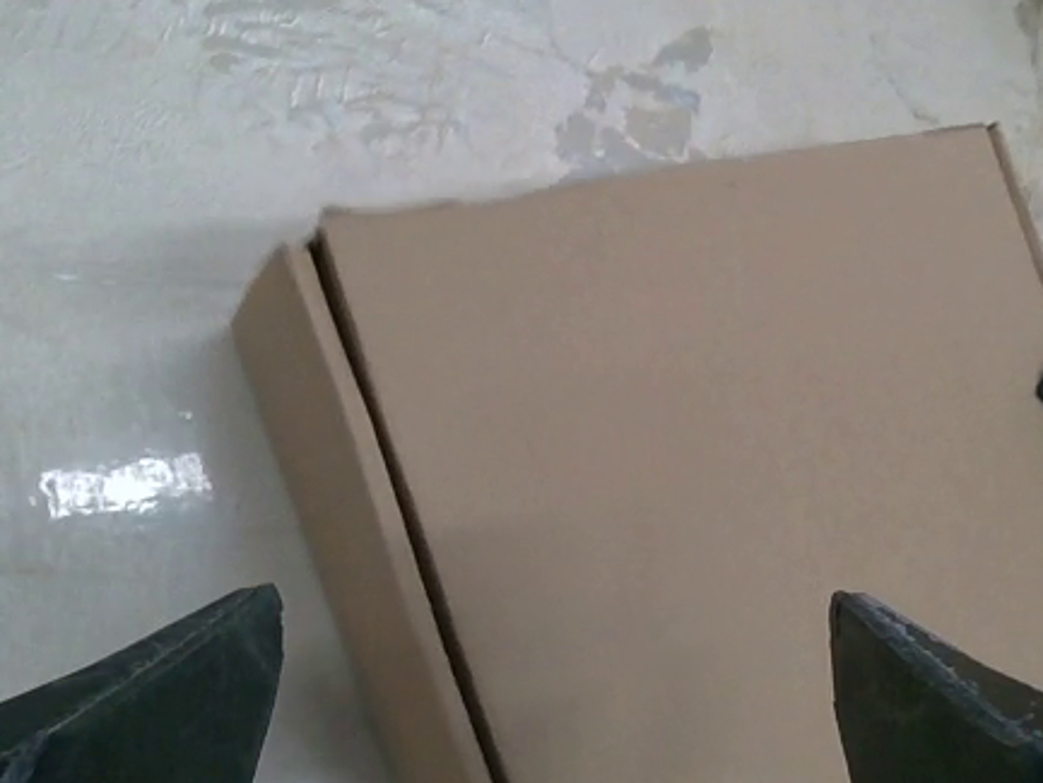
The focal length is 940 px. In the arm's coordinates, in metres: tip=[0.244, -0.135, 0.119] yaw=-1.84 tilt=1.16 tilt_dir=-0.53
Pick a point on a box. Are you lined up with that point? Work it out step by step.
Box: at (596, 430)
Spot straight below the gripper: (428, 629)
Error right in the image ≈ 0.036 m
Error up in the image ≈ 0.046 m
Image right, in the arm's axes = (cos(yaw), sin(yaw)) = (cos(-1.84), sin(-1.84)) = (-0.266, -0.964)
Image up, in the arm's axes = (-sin(yaw), cos(yaw)) = (0.964, -0.266)
Move = error right · image right + error up · image up = 0.036 · (-0.266, -0.964) + 0.046 · (0.964, -0.266) = (0.035, -0.047) m
Target = tip + move = (0.244, -0.135) + (0.035, -0.047) = (0.279, -0.182) m
Length of the move = √(0.035² + (-0.047)²) = 0.059 m
Lined up (within 0.02 m)? 0.059 ≥ 0.02, so no
